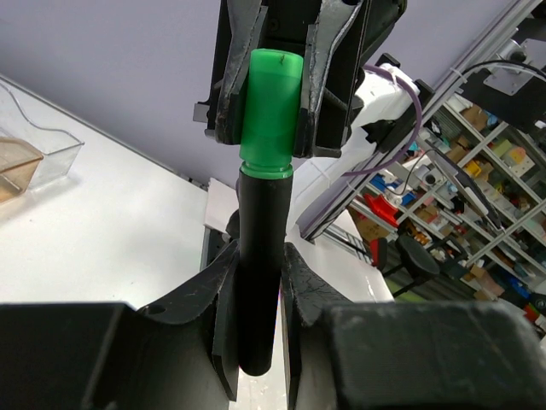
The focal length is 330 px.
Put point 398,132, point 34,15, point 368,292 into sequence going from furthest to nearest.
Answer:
point 368,292 → point 34,15 → point 398,132

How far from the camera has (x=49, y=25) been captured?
596 mm

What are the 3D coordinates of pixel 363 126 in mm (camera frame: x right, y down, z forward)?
(131, -124, 499)

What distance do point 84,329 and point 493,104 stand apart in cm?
88.4

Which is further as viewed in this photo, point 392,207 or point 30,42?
point 392,207

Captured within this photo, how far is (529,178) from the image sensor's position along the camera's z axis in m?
4.032

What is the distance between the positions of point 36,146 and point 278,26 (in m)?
0.439

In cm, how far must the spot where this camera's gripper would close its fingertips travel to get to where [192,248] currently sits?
45.4

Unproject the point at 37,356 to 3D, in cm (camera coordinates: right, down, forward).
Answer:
(-2.3, 1.4, 3.2)

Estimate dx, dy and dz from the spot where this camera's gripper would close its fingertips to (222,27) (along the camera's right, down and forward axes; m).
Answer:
(-0.019, -0.100, 0.004)

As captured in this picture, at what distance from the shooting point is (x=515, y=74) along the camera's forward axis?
0.685m

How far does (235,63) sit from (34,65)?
72.7cm

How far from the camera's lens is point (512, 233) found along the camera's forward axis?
170.17 inches

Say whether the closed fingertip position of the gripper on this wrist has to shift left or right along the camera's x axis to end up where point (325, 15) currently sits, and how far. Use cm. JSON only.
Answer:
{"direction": "right", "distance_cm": 2.5}

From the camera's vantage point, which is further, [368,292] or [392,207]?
[392,207]

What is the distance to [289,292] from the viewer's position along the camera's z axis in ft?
0.286

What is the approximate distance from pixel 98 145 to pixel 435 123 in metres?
3.987

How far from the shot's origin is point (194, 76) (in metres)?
0.670

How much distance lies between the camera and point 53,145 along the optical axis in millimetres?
461

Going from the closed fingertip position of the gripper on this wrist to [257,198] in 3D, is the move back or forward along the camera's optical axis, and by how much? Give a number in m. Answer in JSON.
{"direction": "back", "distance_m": 0.054}

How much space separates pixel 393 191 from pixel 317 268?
32.86 inches

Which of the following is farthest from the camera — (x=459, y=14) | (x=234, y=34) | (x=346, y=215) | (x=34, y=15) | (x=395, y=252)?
(x=395, y=252)

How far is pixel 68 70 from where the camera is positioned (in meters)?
0.640

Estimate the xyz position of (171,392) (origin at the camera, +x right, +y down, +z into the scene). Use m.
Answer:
(-0.014, 0.024, 0.043)

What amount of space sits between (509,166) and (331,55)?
4.788 metres

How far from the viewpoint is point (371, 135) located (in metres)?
0.492

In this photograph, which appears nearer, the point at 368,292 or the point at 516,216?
the point at 368,292
